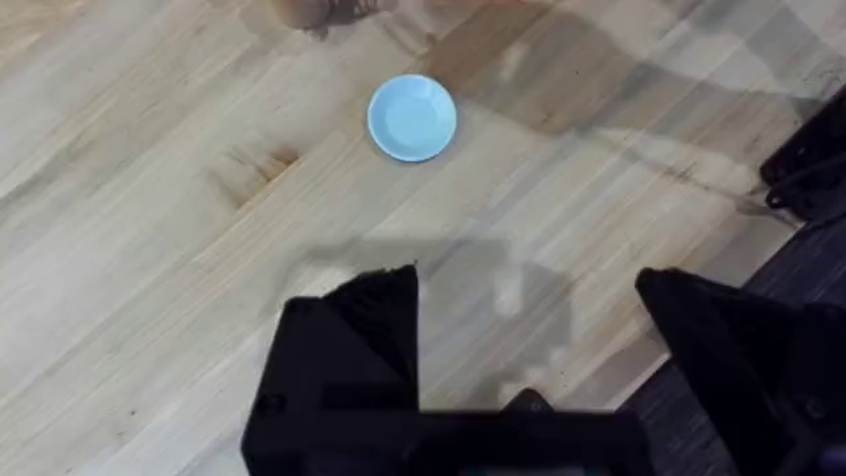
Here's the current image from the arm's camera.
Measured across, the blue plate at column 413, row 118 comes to 3.1in.
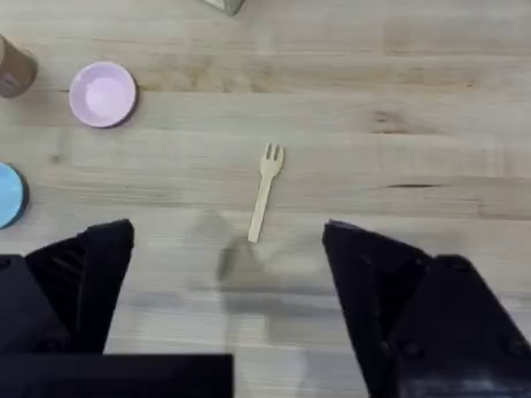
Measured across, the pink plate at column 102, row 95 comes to 3.1in.
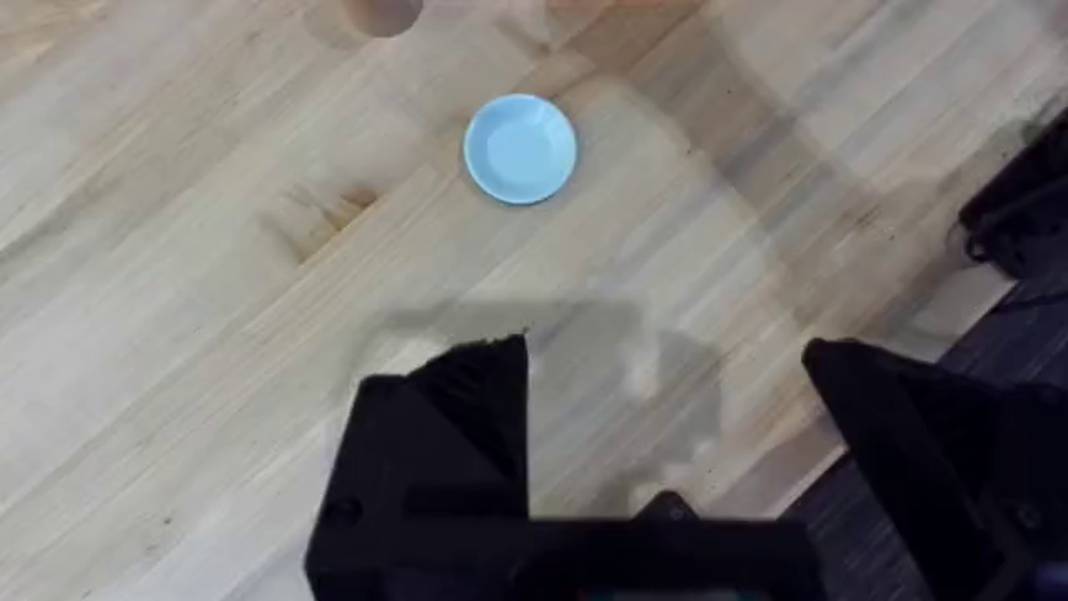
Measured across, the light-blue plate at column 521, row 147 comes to 3.1in.
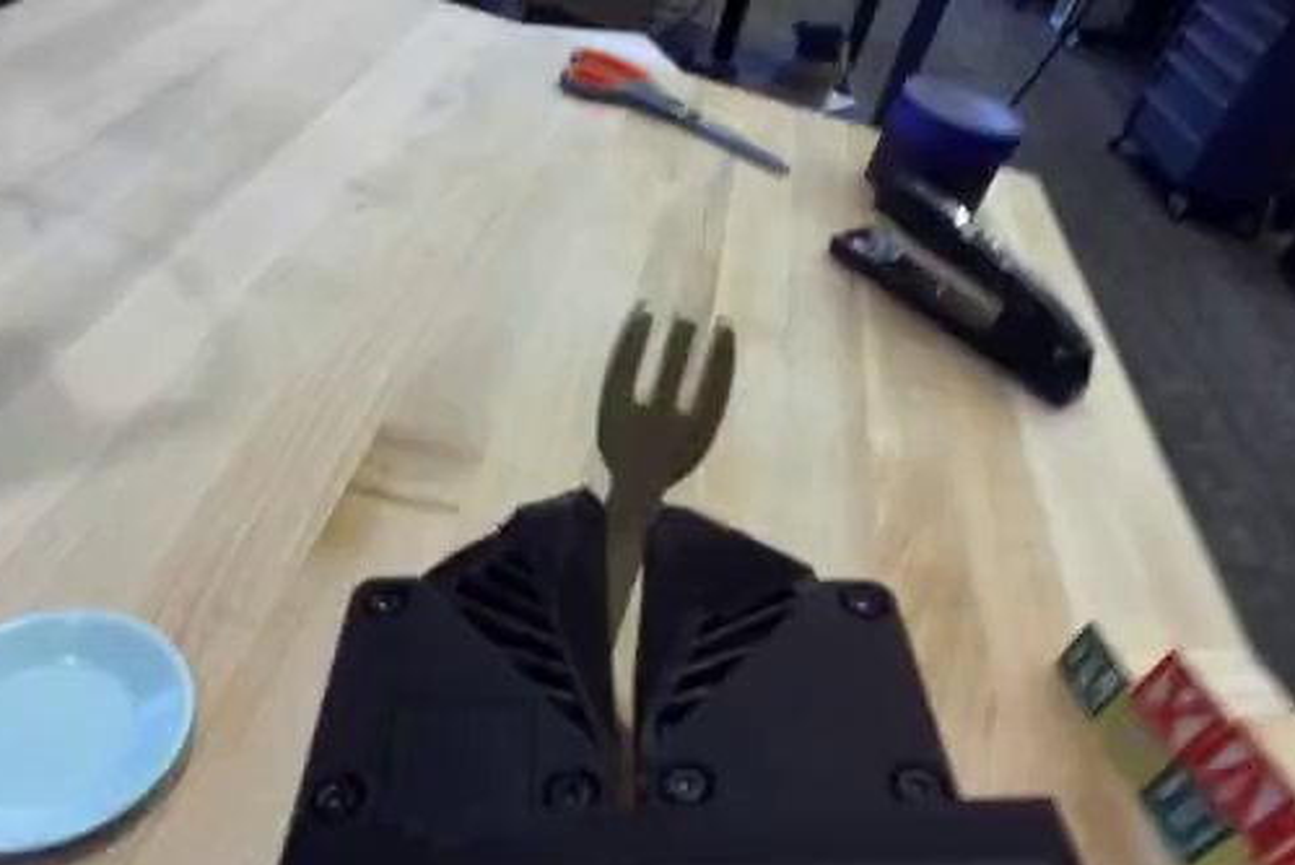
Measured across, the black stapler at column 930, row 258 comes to 2.1in.
